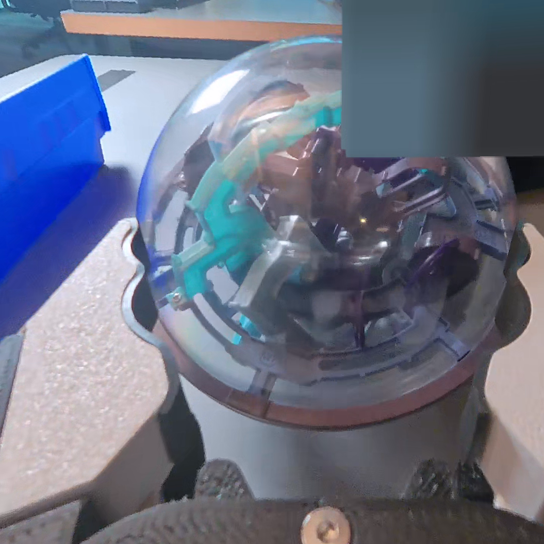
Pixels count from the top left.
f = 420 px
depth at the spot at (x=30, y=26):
417.6 cm
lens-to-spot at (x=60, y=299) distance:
10.1 cm
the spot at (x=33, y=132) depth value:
32.2 cm
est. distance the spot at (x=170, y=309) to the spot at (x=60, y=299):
3.4 cm
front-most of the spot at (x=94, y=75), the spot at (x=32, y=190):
The spot at (x=32, y=190)
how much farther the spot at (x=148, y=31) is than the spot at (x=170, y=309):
64.2 cm
